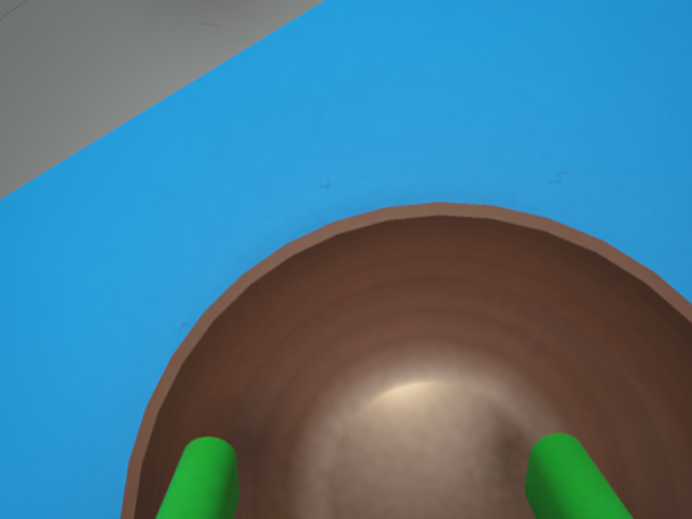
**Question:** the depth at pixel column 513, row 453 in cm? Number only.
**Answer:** 13.4

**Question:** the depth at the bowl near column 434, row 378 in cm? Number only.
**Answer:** 13.9

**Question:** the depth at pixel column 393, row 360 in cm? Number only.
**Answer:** 14.0

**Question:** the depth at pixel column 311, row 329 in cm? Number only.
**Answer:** 13.4

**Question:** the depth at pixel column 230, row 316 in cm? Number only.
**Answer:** 11.6

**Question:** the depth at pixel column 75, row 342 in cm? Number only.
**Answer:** 15.3

